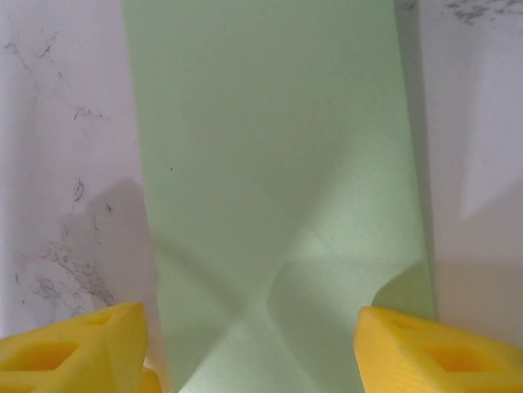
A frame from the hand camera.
Up or down, and how much, to bring the fingers in line with the paper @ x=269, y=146 in the wrist camera picture?
Estimate: 39 millimetres up.
How far does the paper sit to either side of the jaws?
It's 4 millimetres to the right.
I need the approach-axis distance from the fingertips to the paper.
29 millimetres along the approach axis.
